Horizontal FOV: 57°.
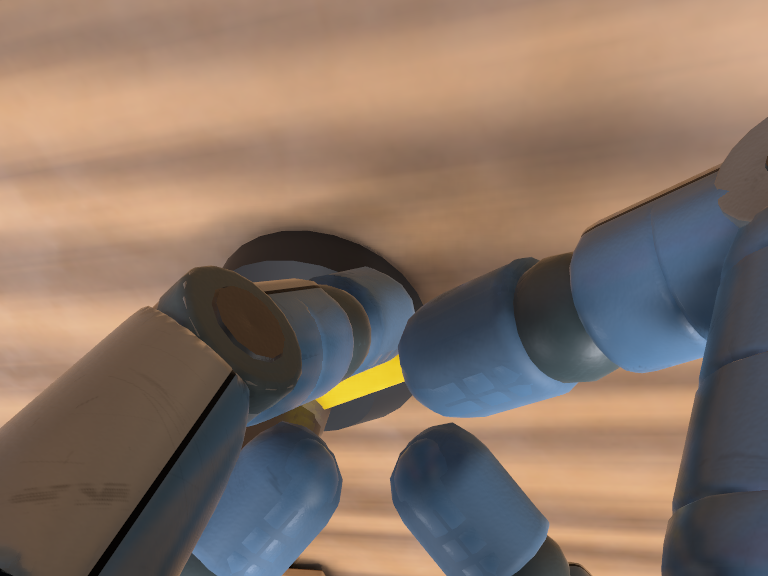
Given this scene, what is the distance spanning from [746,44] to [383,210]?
121 millimetres

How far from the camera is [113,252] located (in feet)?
0.96

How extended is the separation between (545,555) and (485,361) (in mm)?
48

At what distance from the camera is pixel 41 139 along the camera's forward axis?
261 millimetres

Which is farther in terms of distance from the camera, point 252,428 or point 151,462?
point 252,428

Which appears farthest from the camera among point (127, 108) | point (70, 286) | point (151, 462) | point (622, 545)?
point (622, 545)

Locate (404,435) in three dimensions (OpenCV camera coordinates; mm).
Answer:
(10, 70, 332)

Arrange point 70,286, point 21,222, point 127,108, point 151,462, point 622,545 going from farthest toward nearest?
point 622,545
point 70,286
point 21,222
point 127,108
point 151,462

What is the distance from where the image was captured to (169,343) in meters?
0.08

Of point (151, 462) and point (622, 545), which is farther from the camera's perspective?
point (622, 545)

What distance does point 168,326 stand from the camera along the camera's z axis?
85 millimetres

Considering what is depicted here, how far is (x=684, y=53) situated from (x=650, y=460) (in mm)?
183

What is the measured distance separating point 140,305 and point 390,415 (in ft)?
0.40

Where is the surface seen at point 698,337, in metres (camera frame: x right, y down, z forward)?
(0.038, 0.006, 0.085)

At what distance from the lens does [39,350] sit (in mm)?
349

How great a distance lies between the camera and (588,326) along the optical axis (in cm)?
9.1

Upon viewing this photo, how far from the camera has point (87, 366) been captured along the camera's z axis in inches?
3.00

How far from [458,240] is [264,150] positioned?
7.5 cm

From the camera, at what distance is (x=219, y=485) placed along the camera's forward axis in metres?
0.08

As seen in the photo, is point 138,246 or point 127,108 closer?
point 127,108

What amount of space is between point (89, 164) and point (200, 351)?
0.21 metres

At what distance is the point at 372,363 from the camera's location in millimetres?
139

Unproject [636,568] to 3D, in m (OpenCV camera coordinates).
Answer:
(0.131, 0.145, 0.364)
